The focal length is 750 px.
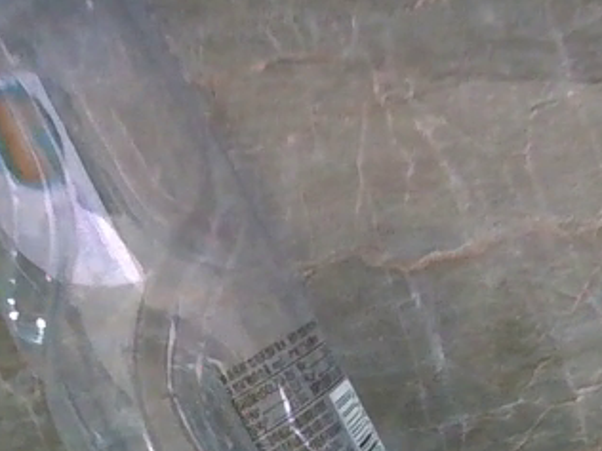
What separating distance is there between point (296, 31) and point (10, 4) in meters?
0.068

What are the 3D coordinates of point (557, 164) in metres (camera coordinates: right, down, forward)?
(0.061, -0.015, 0.176)

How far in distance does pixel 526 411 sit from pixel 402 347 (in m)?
0.032

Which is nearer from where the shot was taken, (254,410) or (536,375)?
(254,410)

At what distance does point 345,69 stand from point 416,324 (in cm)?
6.4

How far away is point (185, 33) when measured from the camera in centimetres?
18.9

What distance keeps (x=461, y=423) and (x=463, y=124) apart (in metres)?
0.071

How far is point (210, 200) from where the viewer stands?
0.161 meters

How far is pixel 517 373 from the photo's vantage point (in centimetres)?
17.4

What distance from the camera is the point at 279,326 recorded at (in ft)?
0.492

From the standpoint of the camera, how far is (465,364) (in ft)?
0.576

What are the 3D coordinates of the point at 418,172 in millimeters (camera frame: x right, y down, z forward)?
(28, -13, 180)

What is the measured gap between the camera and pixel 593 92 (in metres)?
0.176

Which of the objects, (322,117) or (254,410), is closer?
(254,410)

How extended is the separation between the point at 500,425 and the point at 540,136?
6.9 cm

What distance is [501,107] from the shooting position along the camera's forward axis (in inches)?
7.01

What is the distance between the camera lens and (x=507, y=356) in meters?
0.174

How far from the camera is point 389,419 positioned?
177 mm

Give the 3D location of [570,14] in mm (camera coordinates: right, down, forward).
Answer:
(66, -52, 177)

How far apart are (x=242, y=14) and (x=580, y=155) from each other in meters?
0.090

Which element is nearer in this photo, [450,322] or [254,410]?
[254,410]
